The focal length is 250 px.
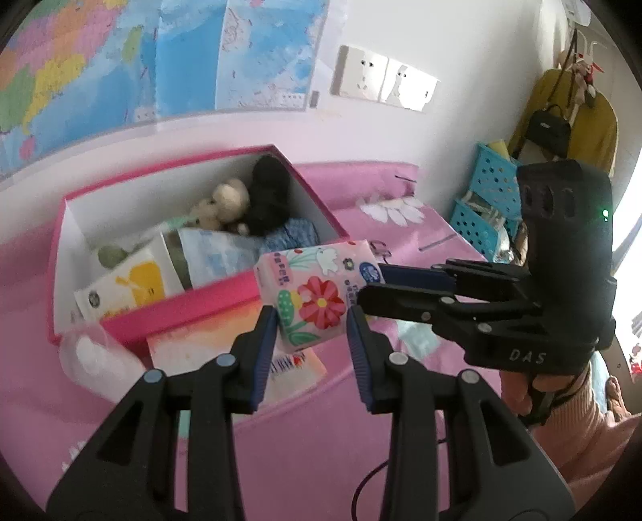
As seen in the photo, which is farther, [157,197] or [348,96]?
[348,96]

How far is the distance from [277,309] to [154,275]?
0.14m

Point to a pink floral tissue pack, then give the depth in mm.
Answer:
(317, 297), 126 mm

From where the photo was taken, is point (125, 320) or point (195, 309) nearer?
point (125, 320)

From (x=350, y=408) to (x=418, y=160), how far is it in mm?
541

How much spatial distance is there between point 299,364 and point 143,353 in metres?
0.13

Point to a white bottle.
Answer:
(96, 361)

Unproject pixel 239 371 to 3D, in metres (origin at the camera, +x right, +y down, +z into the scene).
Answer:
(-0.025, 0.041, 0.075)

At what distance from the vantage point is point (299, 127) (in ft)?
1.11

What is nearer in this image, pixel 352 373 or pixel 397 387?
pixel 397 387

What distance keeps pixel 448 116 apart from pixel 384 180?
250mm

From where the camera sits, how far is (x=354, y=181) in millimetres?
447

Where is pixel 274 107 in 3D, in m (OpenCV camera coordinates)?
(-0.050, -0.197, 0.294)

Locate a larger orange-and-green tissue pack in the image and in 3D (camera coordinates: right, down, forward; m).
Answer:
[213,341], at (-0.075, 0.069, 0.169)

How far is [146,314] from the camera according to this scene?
0.14m

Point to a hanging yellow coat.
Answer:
(594, 120)

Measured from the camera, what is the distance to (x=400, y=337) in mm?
261

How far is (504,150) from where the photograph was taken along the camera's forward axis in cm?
54.7

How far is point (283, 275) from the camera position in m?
0.13

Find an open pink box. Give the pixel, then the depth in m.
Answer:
(201, 305), 0.168 m

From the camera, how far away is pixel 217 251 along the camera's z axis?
0.23 metres

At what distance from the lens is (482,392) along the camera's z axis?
0.06 meters
